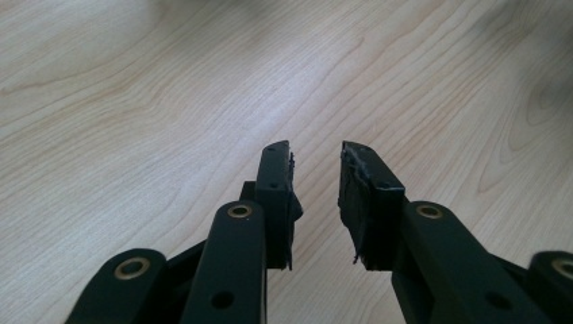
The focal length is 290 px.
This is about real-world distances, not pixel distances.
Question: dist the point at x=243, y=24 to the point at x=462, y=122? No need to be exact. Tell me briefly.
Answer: Roughly 6in in a straight line.

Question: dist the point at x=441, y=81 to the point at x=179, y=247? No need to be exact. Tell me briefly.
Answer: Roughly 8in in a straight line.

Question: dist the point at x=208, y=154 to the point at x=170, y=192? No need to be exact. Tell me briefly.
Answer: Roughly 1in in a straight line.

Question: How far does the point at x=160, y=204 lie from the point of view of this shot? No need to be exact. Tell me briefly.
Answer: Close to 6in.

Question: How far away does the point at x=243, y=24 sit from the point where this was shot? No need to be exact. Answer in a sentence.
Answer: It's roughly 7in from the lens.

